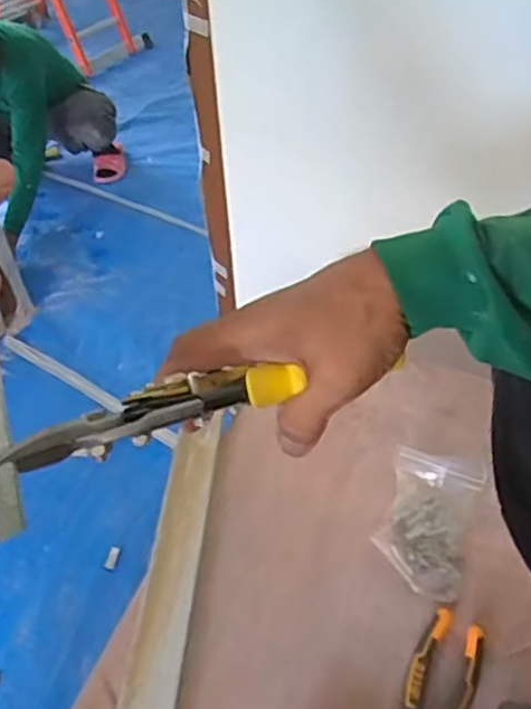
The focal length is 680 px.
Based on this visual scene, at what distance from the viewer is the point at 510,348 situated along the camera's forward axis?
381 millimetres

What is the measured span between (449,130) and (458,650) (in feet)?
1.914

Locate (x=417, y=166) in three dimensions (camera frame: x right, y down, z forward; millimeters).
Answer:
(218, -271, 943)

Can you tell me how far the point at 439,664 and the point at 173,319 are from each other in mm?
1442

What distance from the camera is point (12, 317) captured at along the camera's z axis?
194.4cm

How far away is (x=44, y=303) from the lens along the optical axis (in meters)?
2.053

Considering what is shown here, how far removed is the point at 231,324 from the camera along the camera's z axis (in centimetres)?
39.7

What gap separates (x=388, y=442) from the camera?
2.733 ft

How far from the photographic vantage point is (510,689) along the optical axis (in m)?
0.674

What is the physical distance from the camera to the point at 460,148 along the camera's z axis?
879 millimetres

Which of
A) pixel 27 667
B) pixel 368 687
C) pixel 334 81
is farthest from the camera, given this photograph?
pixel 27 667

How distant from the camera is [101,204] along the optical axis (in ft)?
7.821

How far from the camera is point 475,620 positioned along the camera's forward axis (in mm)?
729

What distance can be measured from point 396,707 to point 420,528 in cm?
15.8

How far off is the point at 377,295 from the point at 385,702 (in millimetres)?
455

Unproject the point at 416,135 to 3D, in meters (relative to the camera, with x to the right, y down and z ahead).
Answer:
(0.207, -0.301, 0.894)

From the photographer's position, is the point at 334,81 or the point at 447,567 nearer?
the point at 447,567

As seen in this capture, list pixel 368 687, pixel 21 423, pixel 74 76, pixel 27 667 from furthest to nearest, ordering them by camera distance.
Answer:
pixel 74 76 → pixel 21 423 → pixel 27 667 → pixel 368 687

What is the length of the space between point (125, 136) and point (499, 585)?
93.75 inches

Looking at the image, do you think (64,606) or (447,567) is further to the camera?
(64,606)

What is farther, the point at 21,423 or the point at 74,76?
the point at 74,76

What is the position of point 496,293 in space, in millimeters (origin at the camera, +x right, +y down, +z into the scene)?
(124, -35, 368)

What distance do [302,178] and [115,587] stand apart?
95.6cm
